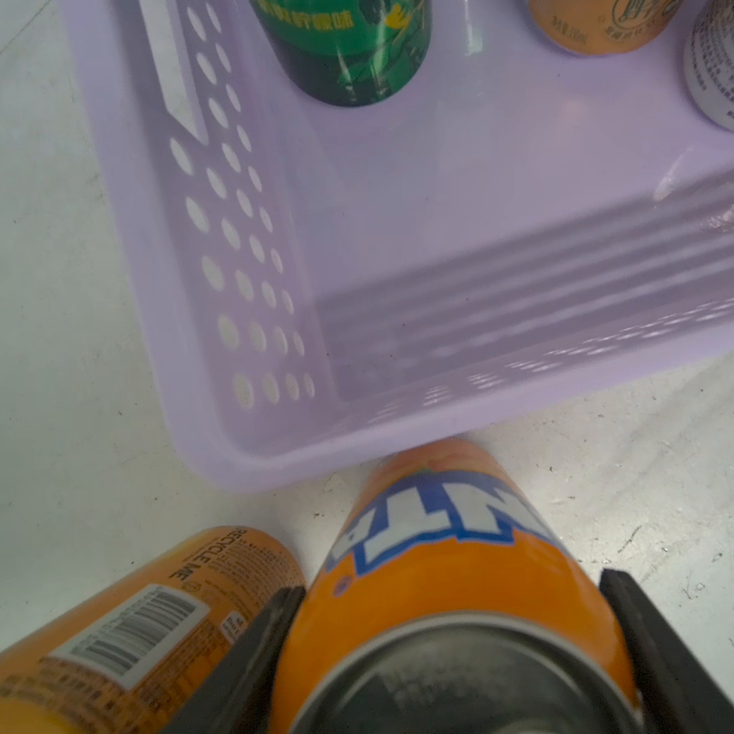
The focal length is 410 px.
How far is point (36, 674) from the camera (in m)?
0.084
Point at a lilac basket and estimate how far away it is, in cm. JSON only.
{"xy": [404, 268], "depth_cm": 16.8}
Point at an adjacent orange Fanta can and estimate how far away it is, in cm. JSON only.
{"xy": [445, 597], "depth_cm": 6.1}
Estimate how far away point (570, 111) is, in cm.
16.7
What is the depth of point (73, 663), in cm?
8.8
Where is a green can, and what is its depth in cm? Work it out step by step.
Pixel: (352, 47)
Edges: (276, 53), (425, 53)
Apparent span = 425 - 276 = 149 px
Actual span ~ 5.4 cm
Distance = focal length * actual span / apparent span = 410 * 5.4 / 149 = 14.9 cm
